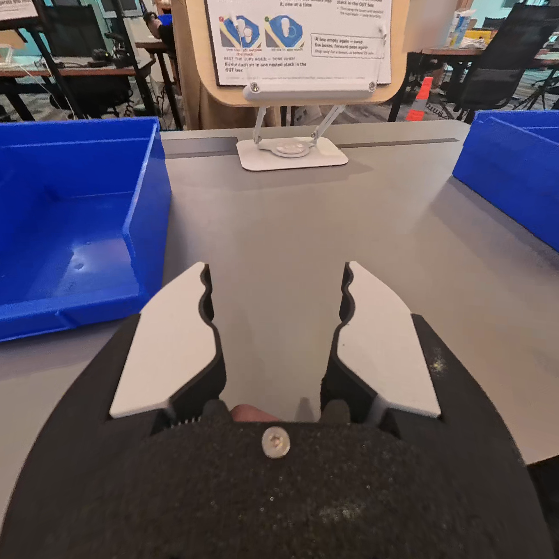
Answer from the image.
measured depth of point (167, 265)	0.280 m
measured depth of point (492, 331)	0.228 m
measured depth of point (424, 219)	0.358 m
measured depth of point (138, 215)	0.188 m
measured depth of point (469, 171)	0.421 m
measured depth of point (373, 319)	0.085 m
point (34, 110) depth value	3.184 m
3D dist point (469, 171) to point (424, 219)	0.170 m
